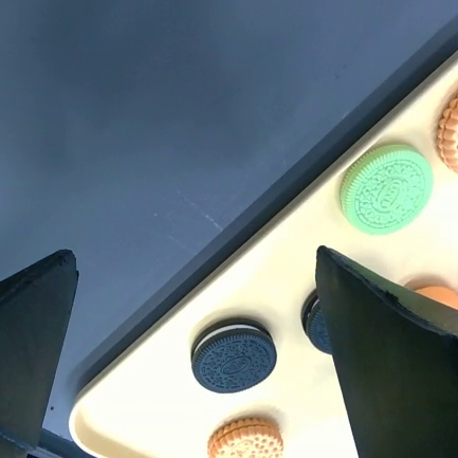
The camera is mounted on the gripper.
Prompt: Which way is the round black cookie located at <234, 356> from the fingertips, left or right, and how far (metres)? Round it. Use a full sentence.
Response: The arm's lateral step to align the jaws with the round black cookie located at <234, 356> is 0.02 m to the right.

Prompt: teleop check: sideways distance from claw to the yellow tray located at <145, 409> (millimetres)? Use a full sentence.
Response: In the left-right direction, the yellow tray located at <145, 409> is displaced from the claw by 28 mm to the left.

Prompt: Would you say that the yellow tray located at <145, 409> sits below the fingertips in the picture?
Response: Yes.

